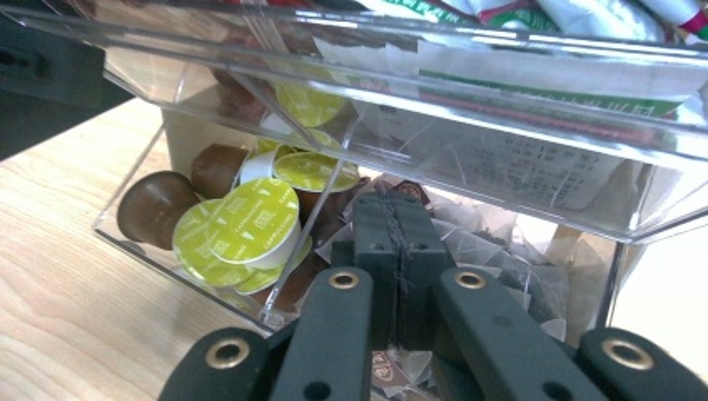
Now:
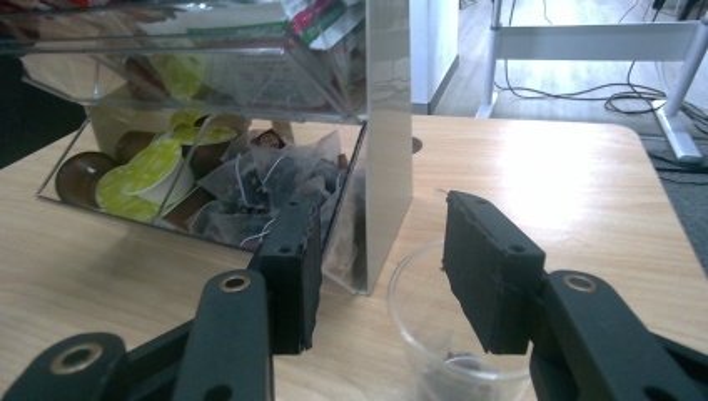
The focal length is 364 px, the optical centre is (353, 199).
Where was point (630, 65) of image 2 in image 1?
out of view
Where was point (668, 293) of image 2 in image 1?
out of view
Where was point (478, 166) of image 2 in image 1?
hidden
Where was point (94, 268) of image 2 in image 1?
[151, 313]
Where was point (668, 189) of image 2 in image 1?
out of view
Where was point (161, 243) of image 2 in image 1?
hidden
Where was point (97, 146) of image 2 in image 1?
[170, 161]
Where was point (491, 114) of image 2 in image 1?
hidden
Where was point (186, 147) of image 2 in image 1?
[300, 194]
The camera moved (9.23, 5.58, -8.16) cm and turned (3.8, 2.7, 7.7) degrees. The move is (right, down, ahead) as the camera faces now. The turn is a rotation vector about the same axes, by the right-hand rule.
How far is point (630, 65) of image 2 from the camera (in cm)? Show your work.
In image 1: out of view, so can't triangulate
Estimated depth: about 197.0 cm
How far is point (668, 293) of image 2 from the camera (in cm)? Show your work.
In image 1: out of view, so can't triangulate
Estimated depth: about 24.1 cm
